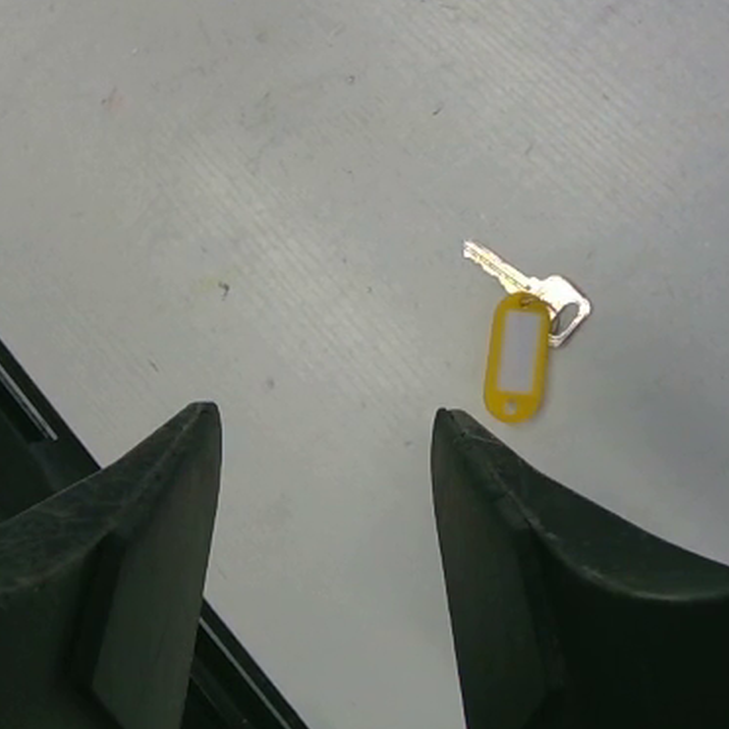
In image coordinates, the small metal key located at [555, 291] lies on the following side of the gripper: right.
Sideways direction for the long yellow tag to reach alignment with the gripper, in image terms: left.
